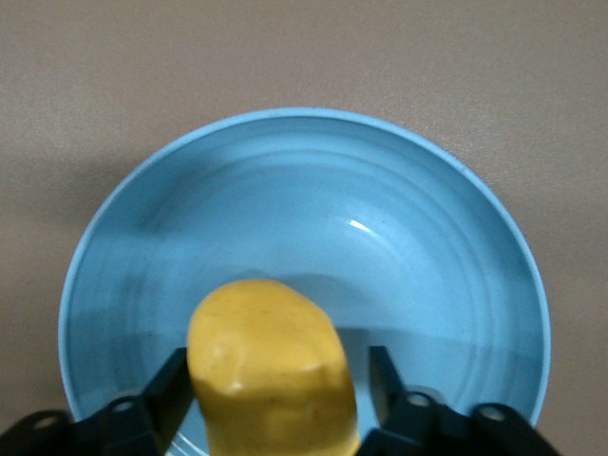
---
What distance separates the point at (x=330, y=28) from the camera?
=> I'd estimate 15.1 centimetres.
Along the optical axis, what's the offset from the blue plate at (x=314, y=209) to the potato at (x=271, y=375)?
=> Just about -3.7 centimetres.
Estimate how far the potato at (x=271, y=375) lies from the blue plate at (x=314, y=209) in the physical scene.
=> approx 6.9 centimetres
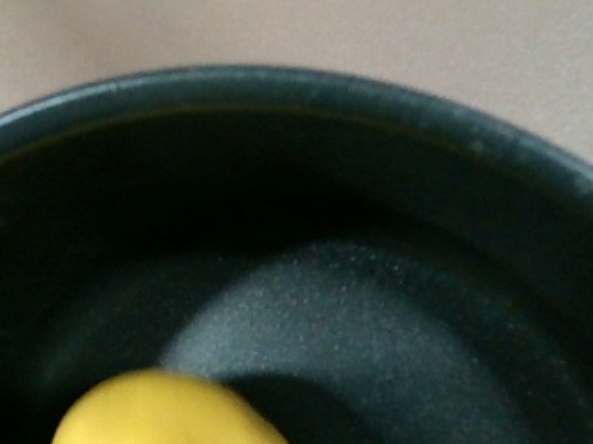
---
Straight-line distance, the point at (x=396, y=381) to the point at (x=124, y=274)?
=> Best guess: 6.6 centimetres.
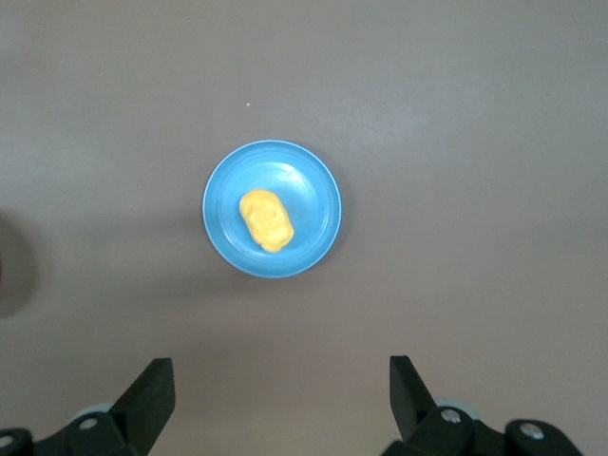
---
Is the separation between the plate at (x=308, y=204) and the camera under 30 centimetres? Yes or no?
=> no
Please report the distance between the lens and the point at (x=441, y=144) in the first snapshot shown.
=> Approximately 15.6 centimetres.
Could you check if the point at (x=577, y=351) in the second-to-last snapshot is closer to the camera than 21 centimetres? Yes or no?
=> yes
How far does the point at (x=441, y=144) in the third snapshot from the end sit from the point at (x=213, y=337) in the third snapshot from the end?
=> About 12.0 centimetres.
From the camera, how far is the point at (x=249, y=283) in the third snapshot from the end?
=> 14.6 centimetres.
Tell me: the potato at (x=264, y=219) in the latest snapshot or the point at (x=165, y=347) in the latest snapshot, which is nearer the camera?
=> I'd say the potato at (x=264, y=219) in the latest snapshot.
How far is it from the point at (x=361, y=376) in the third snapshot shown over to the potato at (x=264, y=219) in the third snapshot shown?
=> That's roughly 30.3 centimetres.
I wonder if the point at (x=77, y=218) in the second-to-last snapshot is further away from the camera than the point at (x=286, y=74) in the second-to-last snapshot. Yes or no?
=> yes
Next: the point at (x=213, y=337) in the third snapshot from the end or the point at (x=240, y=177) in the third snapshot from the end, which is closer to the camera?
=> The point at (x=213, y=337) in the third snapshot from the end is the nearer one.
